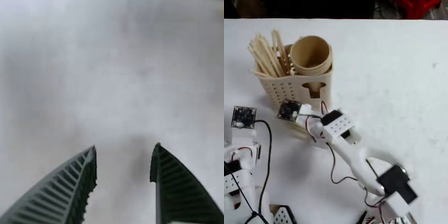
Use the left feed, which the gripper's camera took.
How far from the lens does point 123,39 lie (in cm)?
17.3

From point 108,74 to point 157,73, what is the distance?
0.111 feet

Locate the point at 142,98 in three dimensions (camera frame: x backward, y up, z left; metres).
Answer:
(-0.165, 0.009, -0.020)

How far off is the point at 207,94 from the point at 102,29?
8.6cm

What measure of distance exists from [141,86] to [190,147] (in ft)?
0.165

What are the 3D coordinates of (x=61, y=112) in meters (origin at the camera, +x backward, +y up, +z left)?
(-0.184, 0.000, 0.038)

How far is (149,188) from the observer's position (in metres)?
0.160

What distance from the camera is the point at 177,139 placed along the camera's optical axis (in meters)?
0.157

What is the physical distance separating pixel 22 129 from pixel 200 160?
0.430 ft

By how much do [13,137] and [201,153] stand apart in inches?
5.45

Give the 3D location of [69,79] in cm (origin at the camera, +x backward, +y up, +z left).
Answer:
(-18.4, 2.4, 3.2)

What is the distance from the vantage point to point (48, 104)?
18.8 cm

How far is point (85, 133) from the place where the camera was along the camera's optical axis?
0.579 feet

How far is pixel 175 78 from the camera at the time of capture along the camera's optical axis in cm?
16.0

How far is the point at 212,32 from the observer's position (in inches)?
6.11

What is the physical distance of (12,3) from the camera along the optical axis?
0.205m

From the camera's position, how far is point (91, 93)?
178 millimetres

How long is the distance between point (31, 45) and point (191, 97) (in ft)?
0.424
